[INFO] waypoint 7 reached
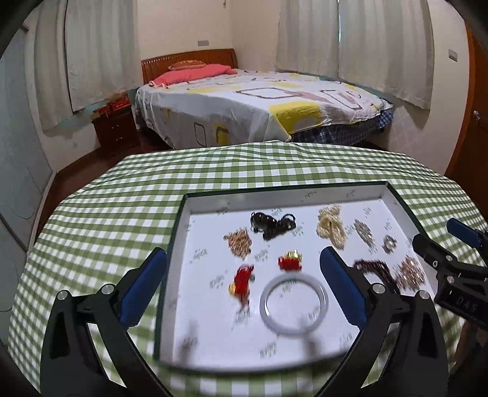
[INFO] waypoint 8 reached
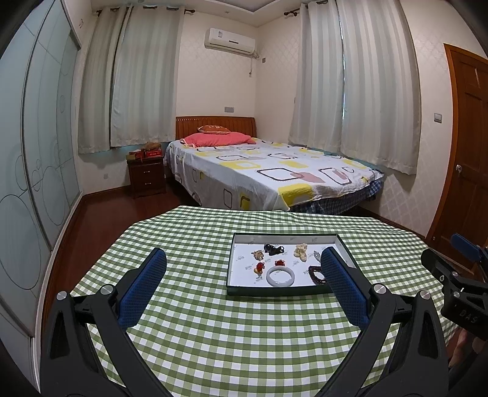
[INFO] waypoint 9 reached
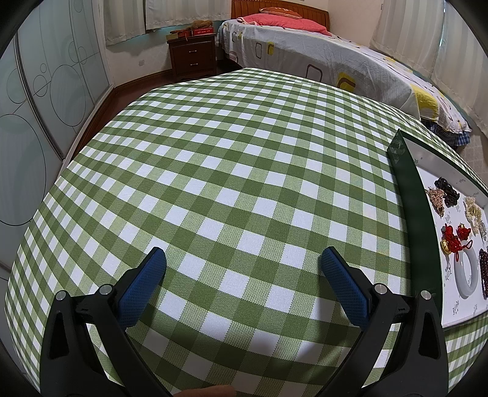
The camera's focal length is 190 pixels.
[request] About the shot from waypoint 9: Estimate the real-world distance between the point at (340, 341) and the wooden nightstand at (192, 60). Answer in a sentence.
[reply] The point at (340, 341) and the wooden nightstand at (192, 60) are 2.049 meters apart.
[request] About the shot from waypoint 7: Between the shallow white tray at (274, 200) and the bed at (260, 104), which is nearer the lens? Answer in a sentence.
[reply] Out of the bed at (260, 104) and the shallow white tray at (274, 200), closest to the camera is the shallow white tray.
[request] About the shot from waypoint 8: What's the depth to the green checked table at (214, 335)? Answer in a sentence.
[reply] By my estimate, the green checked table at (214, 335) is 0.273 meters from the camera.
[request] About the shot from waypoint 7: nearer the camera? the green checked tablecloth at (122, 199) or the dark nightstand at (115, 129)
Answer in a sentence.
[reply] Between the green checked tablecloth at (122, 199) and the dark nightstand at (115, 129), the one more in the foreground is the green checked tablecloth.
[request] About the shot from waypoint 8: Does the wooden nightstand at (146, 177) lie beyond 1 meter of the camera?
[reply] Yes
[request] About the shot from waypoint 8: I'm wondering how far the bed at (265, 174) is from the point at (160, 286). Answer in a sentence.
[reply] The distance from the point at (160, 286) to the bed at (265, 174) is 0.797 meters.
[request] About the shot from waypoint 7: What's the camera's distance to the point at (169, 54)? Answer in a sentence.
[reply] The point at (169, 54) is at a depth of 1.722 meters.
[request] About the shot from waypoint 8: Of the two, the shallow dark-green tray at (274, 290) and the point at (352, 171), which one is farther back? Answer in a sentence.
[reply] Looking at the shallow dark-green tray at (274, 290) and the point at (352, 171), the one further back is the point at (352, 171).
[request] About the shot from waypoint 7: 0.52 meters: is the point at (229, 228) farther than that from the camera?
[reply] No
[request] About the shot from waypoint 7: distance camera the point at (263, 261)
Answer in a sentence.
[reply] The camera sees the point at (263, 261) at a depth of 0.205 meters.
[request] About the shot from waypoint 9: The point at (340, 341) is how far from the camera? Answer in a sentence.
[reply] Relative to the camera, the point at (340, 341) sits at a depth of 0.078 meters.
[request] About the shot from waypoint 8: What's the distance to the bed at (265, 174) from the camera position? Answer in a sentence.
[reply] Measured from the camera, the bed at (265, 174) is 1.025 meters away.
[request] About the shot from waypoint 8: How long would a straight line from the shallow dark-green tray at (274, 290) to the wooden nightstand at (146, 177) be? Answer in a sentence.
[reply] From the shallow dark-green tray at (274, 290) to the wooden nightstand at (146, 177) it is 2.137 meters.
